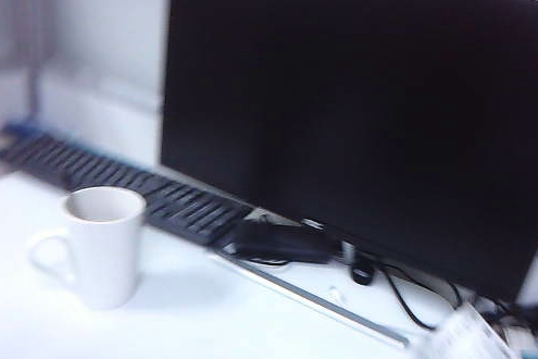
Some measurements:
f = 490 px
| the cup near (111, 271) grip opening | 10 cm |
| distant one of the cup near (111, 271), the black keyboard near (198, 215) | the black keyboard |
